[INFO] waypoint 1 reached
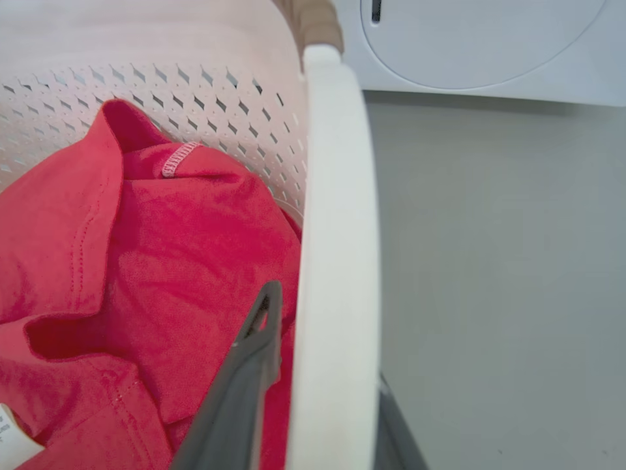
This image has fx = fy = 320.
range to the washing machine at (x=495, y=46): 16.0 cm
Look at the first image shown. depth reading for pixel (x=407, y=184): 19.5 cm
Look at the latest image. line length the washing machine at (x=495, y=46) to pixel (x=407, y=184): 8.0 cm
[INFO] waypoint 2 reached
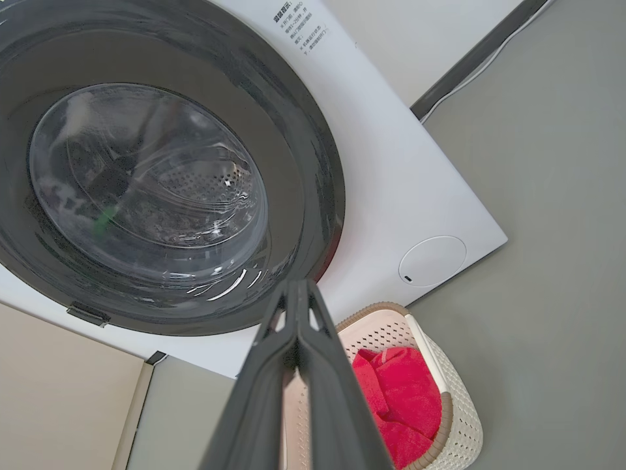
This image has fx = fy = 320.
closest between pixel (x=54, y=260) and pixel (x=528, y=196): Pixel (x=54, y=260)
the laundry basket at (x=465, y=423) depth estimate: 33.4 cm
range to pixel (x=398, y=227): 44.6 cm
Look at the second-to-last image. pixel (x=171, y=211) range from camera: 13.9 cm
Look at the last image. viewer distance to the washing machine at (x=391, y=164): 38.5 cm
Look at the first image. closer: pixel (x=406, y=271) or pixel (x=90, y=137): Pixel (x=90, y=137)
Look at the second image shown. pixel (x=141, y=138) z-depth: 36.4 cm
